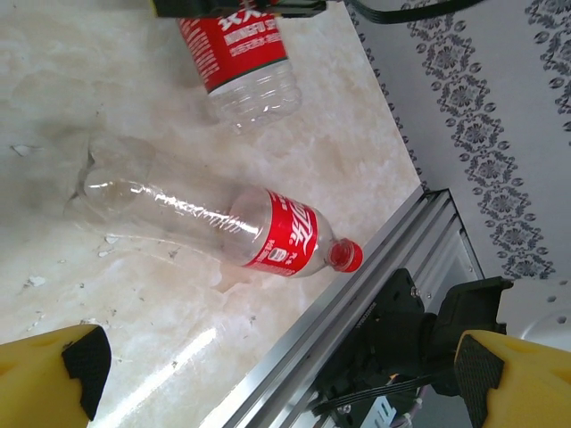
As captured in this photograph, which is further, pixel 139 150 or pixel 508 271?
pixel 508 271

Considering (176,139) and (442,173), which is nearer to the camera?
(176,139)

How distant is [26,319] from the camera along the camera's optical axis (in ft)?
0.634

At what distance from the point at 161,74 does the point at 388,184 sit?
1.025 feet

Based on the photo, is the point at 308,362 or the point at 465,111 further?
the point at 465,111

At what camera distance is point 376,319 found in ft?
1.246

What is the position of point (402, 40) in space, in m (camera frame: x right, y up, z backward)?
(0.185, 0.265, -0.523)

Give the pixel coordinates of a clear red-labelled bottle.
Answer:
[268,230]

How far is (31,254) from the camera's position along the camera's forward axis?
20.0cm

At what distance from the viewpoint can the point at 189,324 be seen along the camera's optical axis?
0.254 metres

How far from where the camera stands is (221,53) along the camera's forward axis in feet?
0.720

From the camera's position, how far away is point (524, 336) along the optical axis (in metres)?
0.244

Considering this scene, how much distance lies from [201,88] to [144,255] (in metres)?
0.150

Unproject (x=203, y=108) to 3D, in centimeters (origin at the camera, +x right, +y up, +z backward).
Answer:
(-6.4, 9.2, -29.6)

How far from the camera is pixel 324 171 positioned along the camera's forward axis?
38.4 centimetres

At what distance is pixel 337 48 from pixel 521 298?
1.146 feet

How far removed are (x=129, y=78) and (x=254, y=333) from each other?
221 millimetres

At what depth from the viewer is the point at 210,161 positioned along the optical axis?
0.291 m
